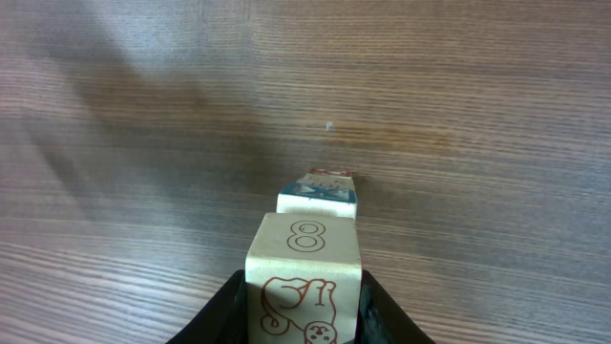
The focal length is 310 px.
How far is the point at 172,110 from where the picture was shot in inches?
9.70

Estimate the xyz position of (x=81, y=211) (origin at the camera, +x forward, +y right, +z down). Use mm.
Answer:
(272, -195, 36)

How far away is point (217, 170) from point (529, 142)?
0.745 ft

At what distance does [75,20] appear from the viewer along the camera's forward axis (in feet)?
0.818

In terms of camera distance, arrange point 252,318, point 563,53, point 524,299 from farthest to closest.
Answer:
point 524,299 > point 563,53 > point 252,318

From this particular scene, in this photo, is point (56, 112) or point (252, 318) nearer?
point (252, 318)

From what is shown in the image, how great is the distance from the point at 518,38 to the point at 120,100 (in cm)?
29.8

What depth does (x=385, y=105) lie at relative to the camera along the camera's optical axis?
22.1 centimetres

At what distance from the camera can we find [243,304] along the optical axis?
81 millimetres

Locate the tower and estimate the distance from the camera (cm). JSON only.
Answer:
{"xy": [318, 194], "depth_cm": 12.7}

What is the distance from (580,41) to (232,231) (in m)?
0.276

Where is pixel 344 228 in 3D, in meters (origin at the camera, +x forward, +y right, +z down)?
(0.099, 0.013, 0.018)

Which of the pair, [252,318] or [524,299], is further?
[524,299]

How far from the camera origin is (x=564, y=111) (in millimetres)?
204

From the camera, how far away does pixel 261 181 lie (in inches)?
9.56

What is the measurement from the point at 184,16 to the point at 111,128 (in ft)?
0.361

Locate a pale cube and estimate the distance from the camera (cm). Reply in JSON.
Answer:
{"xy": [305, 263], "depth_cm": 8.2}

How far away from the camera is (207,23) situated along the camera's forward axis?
233 mm

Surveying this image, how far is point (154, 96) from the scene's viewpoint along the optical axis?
24.7 cm
